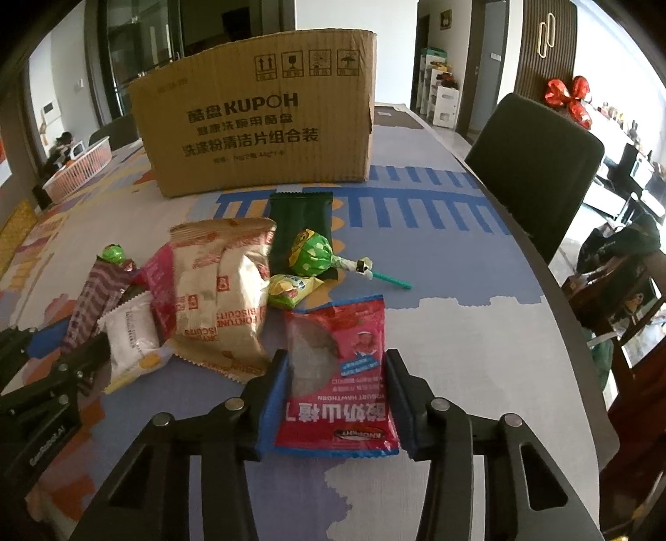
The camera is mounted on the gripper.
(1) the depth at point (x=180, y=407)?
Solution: 10.7cm
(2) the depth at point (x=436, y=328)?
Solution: 13.8cm
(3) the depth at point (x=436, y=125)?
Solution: 276.1cm
